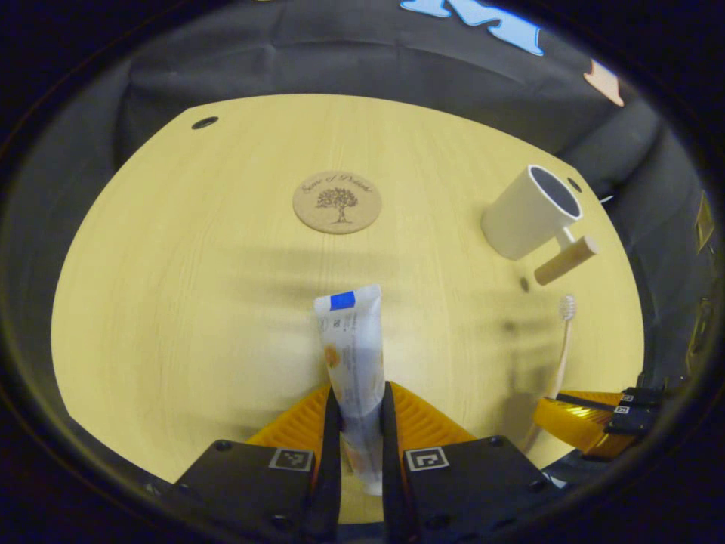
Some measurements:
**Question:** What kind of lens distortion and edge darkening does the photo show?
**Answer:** Fisheye curve with black corners

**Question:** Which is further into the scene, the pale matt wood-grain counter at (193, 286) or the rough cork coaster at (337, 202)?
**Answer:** the rough cork coaster

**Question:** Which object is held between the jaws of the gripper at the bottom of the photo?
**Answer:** Tube

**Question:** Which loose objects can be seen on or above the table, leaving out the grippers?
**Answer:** Coaster, mug, toothbrush, toothpaste tube

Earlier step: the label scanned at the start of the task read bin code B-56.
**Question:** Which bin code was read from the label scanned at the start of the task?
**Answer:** B-56

